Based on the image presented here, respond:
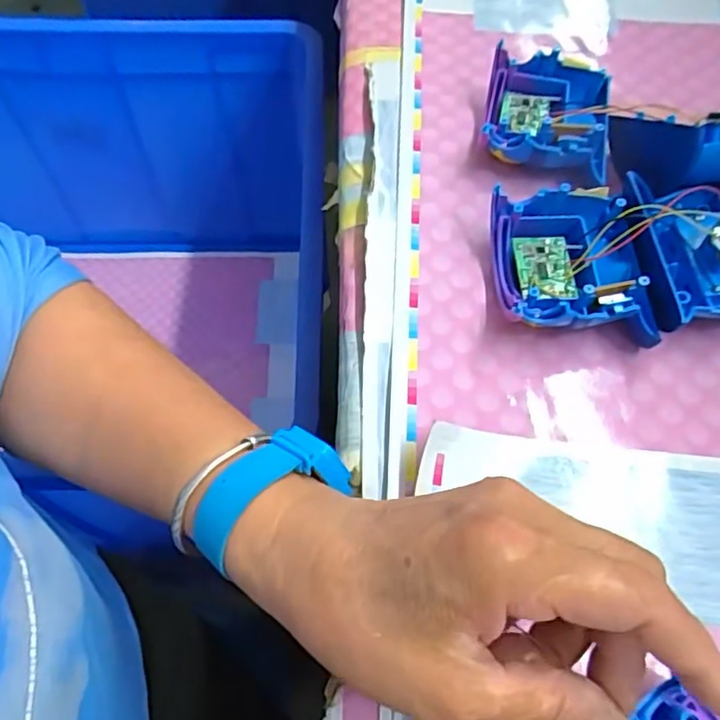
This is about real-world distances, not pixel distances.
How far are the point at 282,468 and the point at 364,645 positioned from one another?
7.8cm

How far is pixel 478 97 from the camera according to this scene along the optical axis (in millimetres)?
409

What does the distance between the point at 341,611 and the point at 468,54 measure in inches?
15.62

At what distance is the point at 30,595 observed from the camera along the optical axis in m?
0.213

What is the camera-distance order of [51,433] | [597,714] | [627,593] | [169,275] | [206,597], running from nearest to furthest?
[627,593] < [597,714] < [51,433] < [206,597] < [169,275]

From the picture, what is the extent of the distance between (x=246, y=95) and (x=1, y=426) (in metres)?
0.524

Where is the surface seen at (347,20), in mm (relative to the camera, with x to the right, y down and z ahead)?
(-9, -263, 460)

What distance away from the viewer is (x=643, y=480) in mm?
288

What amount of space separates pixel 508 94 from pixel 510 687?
1.115 ft

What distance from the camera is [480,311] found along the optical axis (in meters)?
0.335

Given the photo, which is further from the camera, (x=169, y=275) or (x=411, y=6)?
(x=169, y=275)

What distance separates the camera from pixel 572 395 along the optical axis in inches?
12.22

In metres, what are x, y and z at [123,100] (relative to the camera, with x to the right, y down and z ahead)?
(-0.274, -0.300, 0.689)

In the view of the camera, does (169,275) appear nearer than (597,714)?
No

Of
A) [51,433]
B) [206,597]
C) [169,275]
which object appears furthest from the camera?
[169,275]

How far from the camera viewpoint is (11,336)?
274mm

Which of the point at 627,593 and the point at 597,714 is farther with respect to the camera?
the point at 597,714

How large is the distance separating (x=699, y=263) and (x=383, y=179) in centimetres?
18.7

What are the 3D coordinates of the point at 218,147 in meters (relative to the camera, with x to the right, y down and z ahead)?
(-0.186, -0.280, 0.783)

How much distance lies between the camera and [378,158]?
1.241ft

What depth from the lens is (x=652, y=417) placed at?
1.002ft

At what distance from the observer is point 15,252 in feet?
0.959

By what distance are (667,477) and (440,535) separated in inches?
6.36
